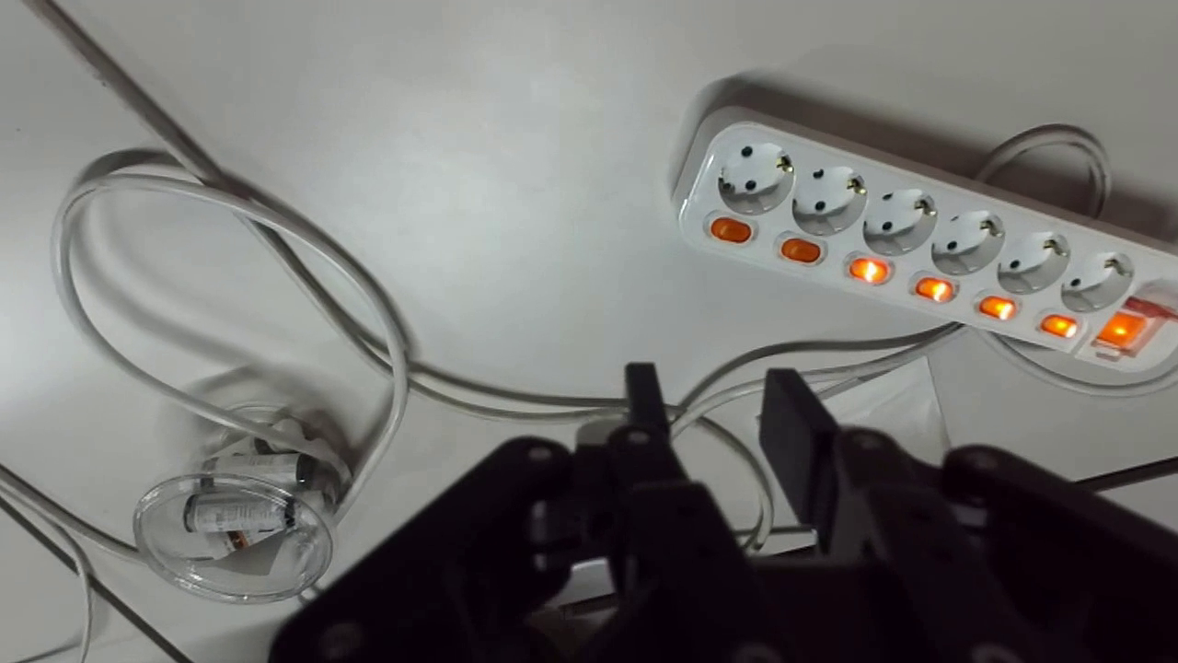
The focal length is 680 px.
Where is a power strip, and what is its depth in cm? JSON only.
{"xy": [803, 203], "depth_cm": 37.6}
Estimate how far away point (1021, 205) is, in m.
0.37
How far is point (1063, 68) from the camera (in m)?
0.37
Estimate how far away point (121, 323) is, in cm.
42.2
